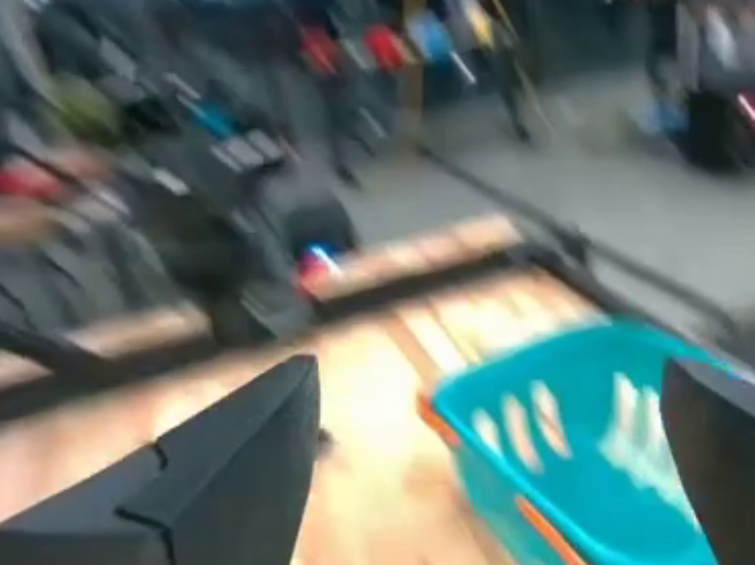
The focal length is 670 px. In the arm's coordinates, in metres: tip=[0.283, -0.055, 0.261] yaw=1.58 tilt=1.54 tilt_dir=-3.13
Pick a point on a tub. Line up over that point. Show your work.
Tub: at (615, 468)
Going straight down, the gripper lands: below the image
Gap right in the image ≈ 0.073 m
Gap up in the image ≈ 0.295 m
Image right, in the arm's axes = (cos(yaw), sin(yaw)) = (cos(1.58), sin(1.58)) = (-0.009, 1.000)
Image up, in the arm's axes = (-sin(yaw), cos(yaw)) = (-1.000, -0.009)
Move = gap right × image right + gap up × image up = 0.073 × (-0.009, 1.000) + 0.295 × (-1.000, -0.009) = (-0.296, 0.070) m
New position = tip + move = (0.283, -0.055) + (-0.296, 0.070) = (-0.013, 0.015) m
Length of the move = √((-0.296)² + 0.070²) = 0.304 m
Lined up before the move (within 0.02 m)? 0.304 ≥ 0.02, so no
